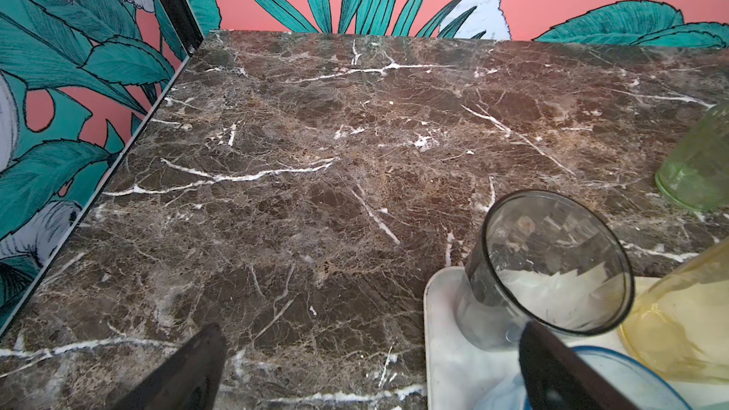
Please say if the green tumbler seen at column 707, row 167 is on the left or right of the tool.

Right.

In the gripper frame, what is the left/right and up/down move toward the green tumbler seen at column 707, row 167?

35.0 cm to the right, 5.4 cm down.

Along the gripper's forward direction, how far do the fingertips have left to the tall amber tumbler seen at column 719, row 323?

~6.7 cm.

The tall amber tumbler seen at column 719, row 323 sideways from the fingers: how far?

22.5 cm to the right.

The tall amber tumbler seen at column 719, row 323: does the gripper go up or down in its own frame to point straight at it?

Down.

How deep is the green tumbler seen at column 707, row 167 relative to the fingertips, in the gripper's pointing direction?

~21.2 cm.

